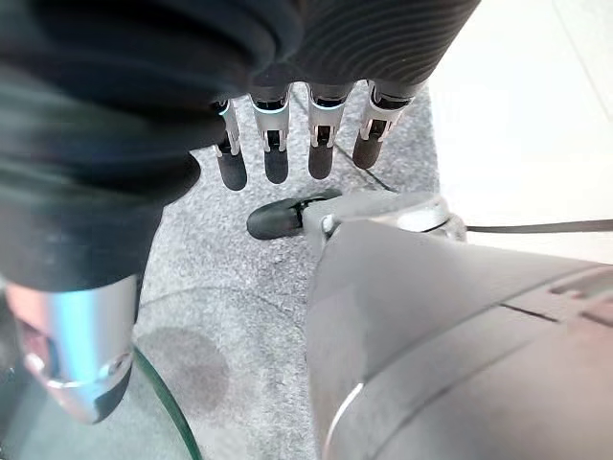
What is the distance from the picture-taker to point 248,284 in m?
0.65

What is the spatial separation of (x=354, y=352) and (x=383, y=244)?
0.10 meters

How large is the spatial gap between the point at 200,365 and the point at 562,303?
27.56 inches

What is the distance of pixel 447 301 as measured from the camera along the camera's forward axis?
0.11 metres

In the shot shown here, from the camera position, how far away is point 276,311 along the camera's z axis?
662 mm

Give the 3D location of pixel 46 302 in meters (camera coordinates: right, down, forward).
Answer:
(-0.065, 0.015, 0.082)

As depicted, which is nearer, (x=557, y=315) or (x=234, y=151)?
(x=557, y=315)

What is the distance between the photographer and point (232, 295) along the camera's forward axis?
65.2 cm

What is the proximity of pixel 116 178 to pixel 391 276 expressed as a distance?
0.415 feet

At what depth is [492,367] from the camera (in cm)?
7.9

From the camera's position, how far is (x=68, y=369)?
100 millimetres

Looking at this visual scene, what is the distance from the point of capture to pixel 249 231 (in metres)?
0.62

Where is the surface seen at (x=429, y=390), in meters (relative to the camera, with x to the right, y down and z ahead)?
(0.038, 0.040, 0.086)

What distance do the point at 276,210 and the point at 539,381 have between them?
53.9cm

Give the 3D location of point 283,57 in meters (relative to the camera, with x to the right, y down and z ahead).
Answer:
(-0.002, -0.043, 0.070)

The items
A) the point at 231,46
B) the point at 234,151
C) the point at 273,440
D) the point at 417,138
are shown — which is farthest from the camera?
the point at 273,440

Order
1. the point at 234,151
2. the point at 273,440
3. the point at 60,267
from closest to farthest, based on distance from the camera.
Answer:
the point at 60,267 → the point at 234,151 → the point at 273,440

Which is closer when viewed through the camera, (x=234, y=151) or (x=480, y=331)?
(x=480, y=331)

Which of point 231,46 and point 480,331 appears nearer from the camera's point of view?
point 231,46

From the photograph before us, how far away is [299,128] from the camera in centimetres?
59.8

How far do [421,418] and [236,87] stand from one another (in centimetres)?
9.1

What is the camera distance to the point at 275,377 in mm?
689
